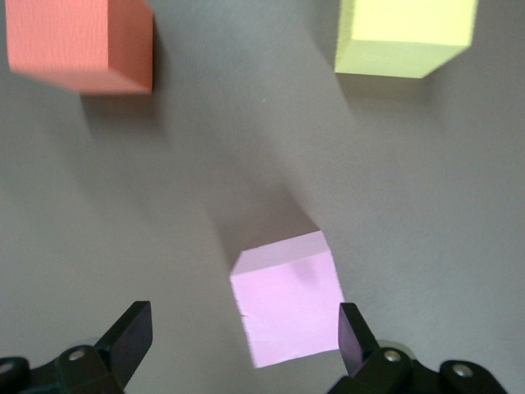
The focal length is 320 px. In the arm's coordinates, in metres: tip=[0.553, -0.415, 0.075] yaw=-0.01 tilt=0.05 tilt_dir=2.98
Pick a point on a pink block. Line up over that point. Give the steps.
Pink block: at (285, 282)
Spot straight below the gripper: (248, 308)
Gap right in the image ≈ 0.021 m
Gap up in the image ≈ 0.015 m
Image right, in the arm's axes = (cos(yaw), sin(yaw)) = (cos(-0.01), sin(-0.01)) = (1.000, -0.010)
Image up, in the arm's axes = (-sin(yaw), cos(yaw)) = (0.010, 1.000)
Move = gap right · image right + gap up · image up = 0.021 · (1.000, -0.010) + 0.015 · (0.010, 1.000) = (0.021, 0.015) m
New position = tip + move = (0.553, -0.415) + (0.021, 0.015) = (0.574, -0.400) m
Distance to move = √(0.021² + 0.015²) = 0.026 m
Lined up before the move (within 0.02 m)? 0.026 ≥ 0.02, so no
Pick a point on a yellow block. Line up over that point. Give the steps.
Yellow block: at (405, 38)
Spot straight below the gripper: (248, 308)
Gap right in the image ≈ 0.086 m
Gap up in the image ≈ 0.145 m
Image right, in the arm's axes = (cos(yaw), sin(yaw)) = (cos(-0.01), sin(-0.01)) = (1.000, -0.010)
Image up, in the arm's axes = (-sin(yaw), cos(yaw)) = (0.010, 1.000)
Move = gap right · image right + gap up · image up = 0.086 · (1.000, -0.010) + 0.145 · (0.010, 1.000) = (0.087, 0.144) m
New position = tip + move = (0.553, -0.415) + (0.087, 0.144) = (0.640, -0.271) m
Distance to move = √(0.087² + 0.144²) = 0.168 m
Lined up before the move (within 0.02 m)? 0.168 ≥ 0.02, so no
